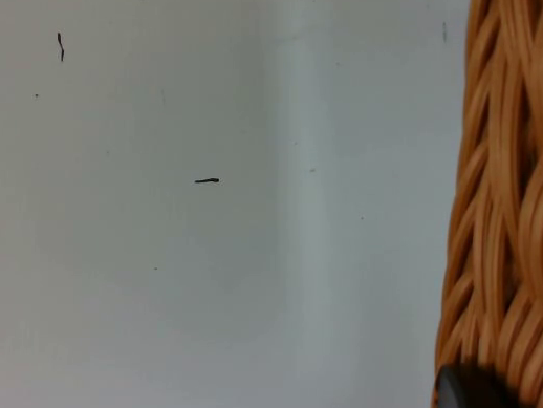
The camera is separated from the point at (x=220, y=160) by 14 in.
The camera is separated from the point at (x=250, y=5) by 14 in.
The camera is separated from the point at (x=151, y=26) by 14 in.
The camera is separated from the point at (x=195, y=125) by 14 in.
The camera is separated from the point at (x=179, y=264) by 14 in.
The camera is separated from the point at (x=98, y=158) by 13 in.
